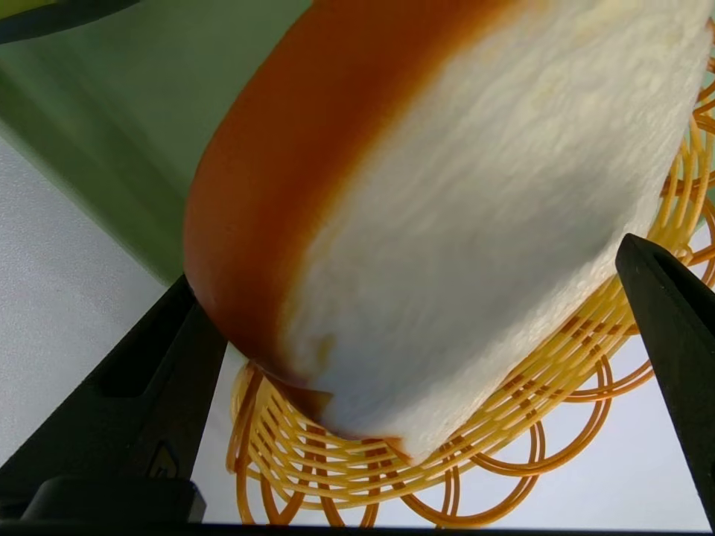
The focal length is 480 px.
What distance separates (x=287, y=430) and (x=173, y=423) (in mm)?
55

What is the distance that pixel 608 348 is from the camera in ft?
0.53

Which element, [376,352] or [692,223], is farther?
[692,223]

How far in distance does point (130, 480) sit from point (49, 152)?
93 millimetres

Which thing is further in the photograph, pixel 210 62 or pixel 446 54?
pixel 210 62

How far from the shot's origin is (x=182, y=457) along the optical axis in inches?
3.33

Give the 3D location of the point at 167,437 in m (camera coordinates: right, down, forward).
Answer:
(-0.030, 0.027, 0.078)

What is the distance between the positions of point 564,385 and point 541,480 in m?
0.12

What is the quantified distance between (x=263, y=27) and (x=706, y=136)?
0.456ft

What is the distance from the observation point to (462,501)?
236 millimetres

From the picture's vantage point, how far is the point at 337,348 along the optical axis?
76 millimetres

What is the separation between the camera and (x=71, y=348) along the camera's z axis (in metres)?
0.14

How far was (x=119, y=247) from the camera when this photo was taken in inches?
5.33

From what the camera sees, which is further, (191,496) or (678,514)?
(678,514)

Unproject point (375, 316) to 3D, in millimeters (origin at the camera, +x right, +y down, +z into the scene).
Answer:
(3, 8, 76)

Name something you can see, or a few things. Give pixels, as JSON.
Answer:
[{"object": "orange wire dish", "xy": [504, 447]}]

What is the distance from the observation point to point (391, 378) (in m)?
0.09

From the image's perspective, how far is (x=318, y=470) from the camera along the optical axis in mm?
142
